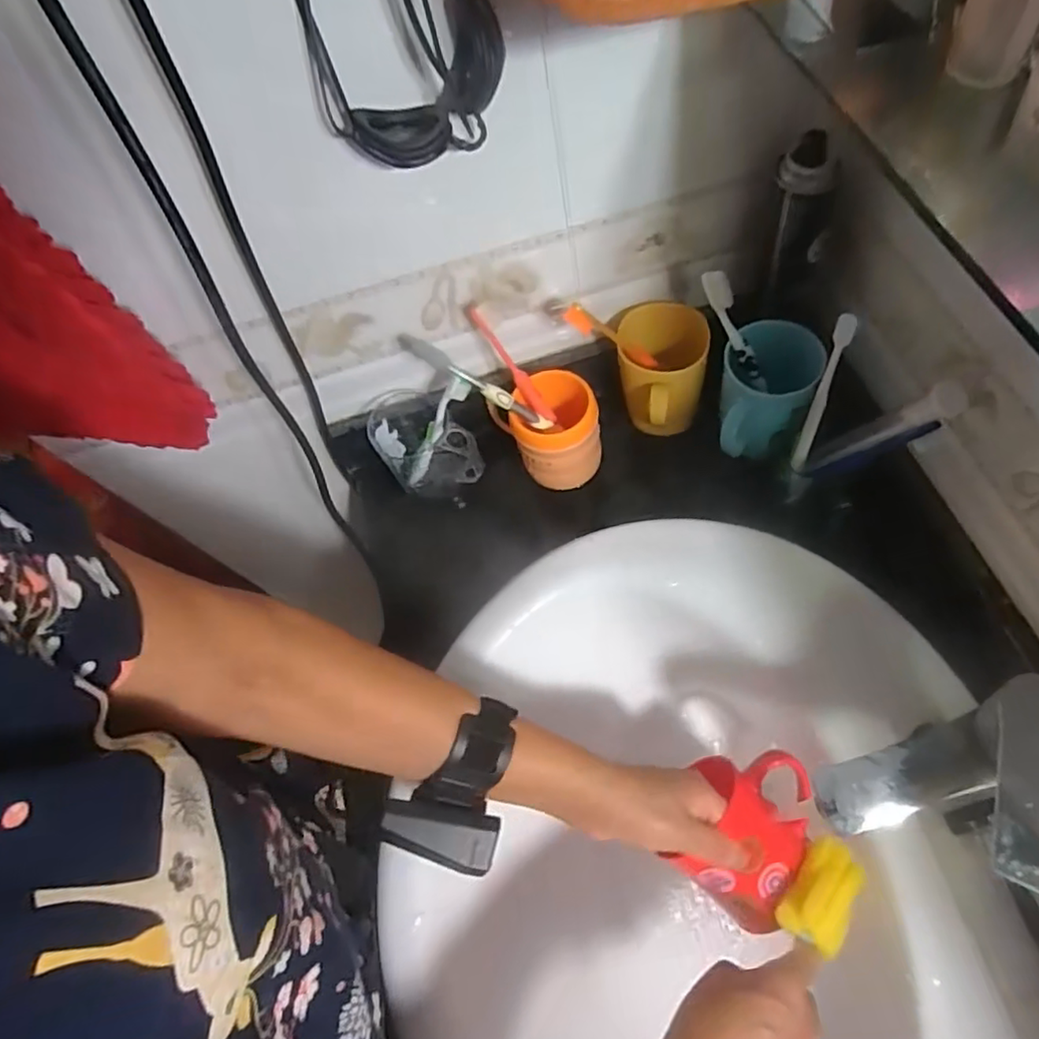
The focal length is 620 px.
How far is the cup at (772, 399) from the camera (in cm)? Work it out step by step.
Edge pixels: (766, 319), (766, 461)
Actual span ≈ 12.5 cm
Span in the image = 461 - 319 = 142 px
Depth = focal length · actual span / span in the image = 620 · 12.5 / 142 = 54.6 cm
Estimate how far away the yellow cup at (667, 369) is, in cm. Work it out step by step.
Edge pixels: (661, 300), (661, 438)
Actual span ≈ 12.9 cm
Span in the image = 438 - 300 = 138 px
Depth = focal length · actual span / span in the image = 620 · 12.9 / 138 = 58.0 cm
